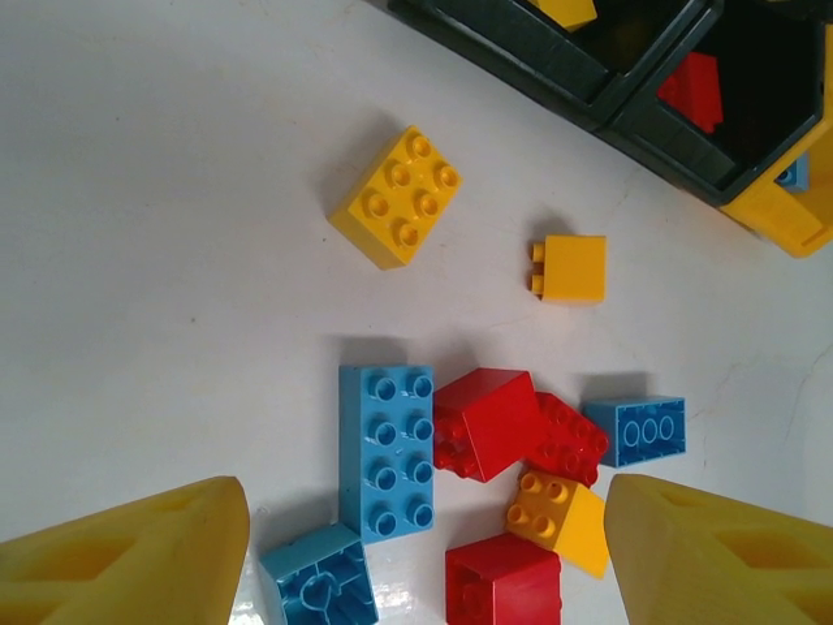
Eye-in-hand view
> What left-right and up-down translation of the end effector aligns it with the red block at x=501, y=578, leaving depth alone?
Right 0.031 m; down 0.110 m
> How far are the tips of the gripper jaws from the small yellow lego at x=388, y=214?
Approx. 0.120 m
> Given the gripper's current pointing direction, how far ahead of the fingertips is the red block at x=501, y=578?
Approx. 0.066 m
